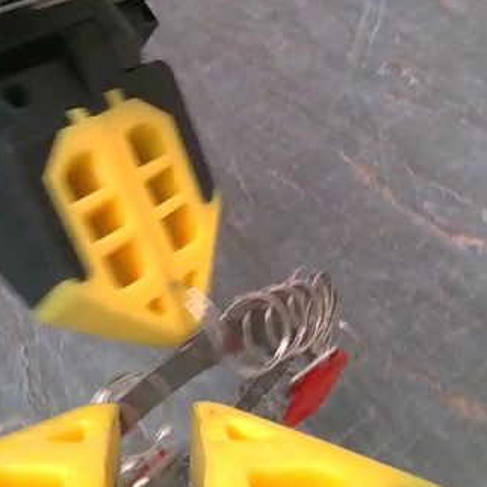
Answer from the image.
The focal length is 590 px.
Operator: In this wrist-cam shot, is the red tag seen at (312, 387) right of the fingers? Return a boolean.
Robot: True
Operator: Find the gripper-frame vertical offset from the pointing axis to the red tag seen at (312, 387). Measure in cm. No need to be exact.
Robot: Down 7 centimetres
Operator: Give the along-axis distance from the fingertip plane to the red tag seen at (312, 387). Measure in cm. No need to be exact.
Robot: 9 centimetres
